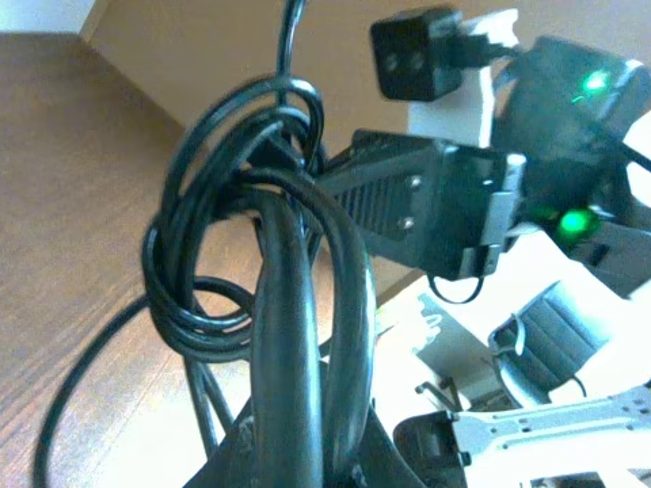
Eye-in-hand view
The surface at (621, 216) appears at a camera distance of 28.2 centimetres.
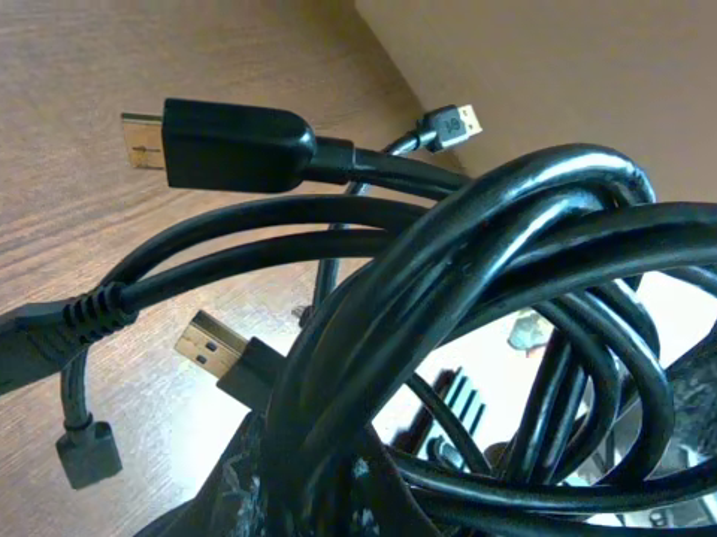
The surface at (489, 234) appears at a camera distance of 7.9 centimetres.
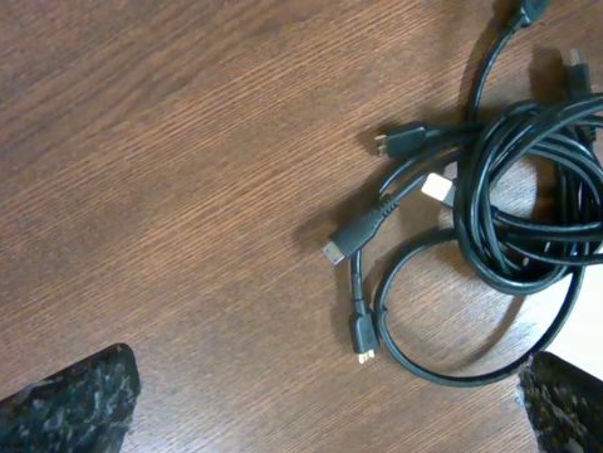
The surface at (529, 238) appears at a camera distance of 20.7 centimetres.
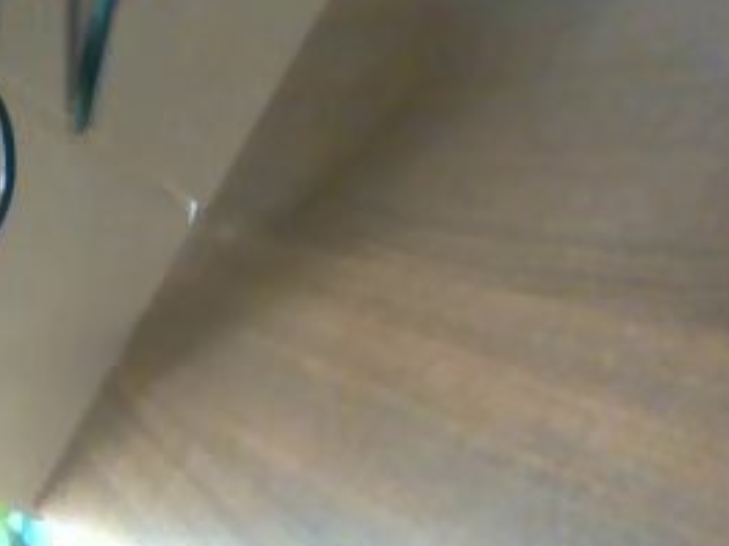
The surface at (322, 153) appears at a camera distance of 89.4 centimetres.
